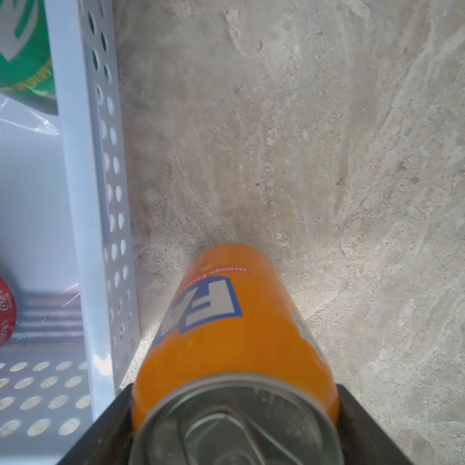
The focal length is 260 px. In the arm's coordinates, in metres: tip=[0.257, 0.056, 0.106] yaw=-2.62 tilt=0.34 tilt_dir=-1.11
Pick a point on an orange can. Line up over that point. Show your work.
Orange can: at (234, 322)
Where the gripper would land: (231, 303)
Error right in the image ~ -0.001 m
Error up in the image ~ 0.029 m (as if seen from straight overhead; perspective puts the point's pixel below the landing spot)
Image right, in the arm's axes = (cos(yaw), sin(yaw)) = (cos(-2.62), sin(-2.62)) = (-0.867, -0.498)
Image up, in the arm's axes = (-sin(yaw), cos(yaw)) = (0.498, -0.867)
Move = error right * image right + error up * image up = -0.001 * (-0.867, -0.498) + 0.029 * (0.498, -0.867) = (0.015, -0.025) m
Target = tip + move = (0.257, 0.056) + (0.015, -0.025) = (0.272, 0.031) m
Length of the move = sqrt(0.015**2 + (-0.025)**2) = 0.029 m
Lined up before moving (within 0.02 m)? 0.029 >= 0.02, so no
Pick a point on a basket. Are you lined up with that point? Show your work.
Basket: at (89, 201)
Where the gripper would land: (231, 303)
Error right in the image ~ -0.054 m
Error up in the image ~ 0.065 m
Image right, in the arm's axes = (cos(yaw), sin(yaw)) = (cos(-2.62), sin(-2.62)) = (-0.867, -0.498)
Image up, in the arm's axes = (-sin(yaw), cos(yaw)) = (0.498, -0.867)
Move = error right * image right + error up * image up = -0.054 * (-0.867, -0.498) + 0.065 * (0.498, -0.867) = (0.079, -0.029) m
Target = tip + move = (0.257, 0.056) + (0.079, -0.029) = (0.336, 0.027) m
Length of the move = sqrt(0.079**2 + (-0.029)**2) = 0.084 m
Lined up (within 0.02 m)? 0.084 >= 0.02, so no
